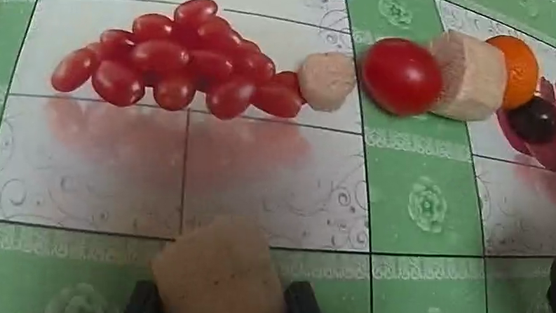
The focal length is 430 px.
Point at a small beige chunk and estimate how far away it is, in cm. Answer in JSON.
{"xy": [217, 276], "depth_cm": 11.0}
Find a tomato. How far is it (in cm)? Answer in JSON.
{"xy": [399, 71], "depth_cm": 14.5}
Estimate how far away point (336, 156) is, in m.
0.155
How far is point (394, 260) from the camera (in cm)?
14.7
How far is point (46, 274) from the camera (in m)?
0.126
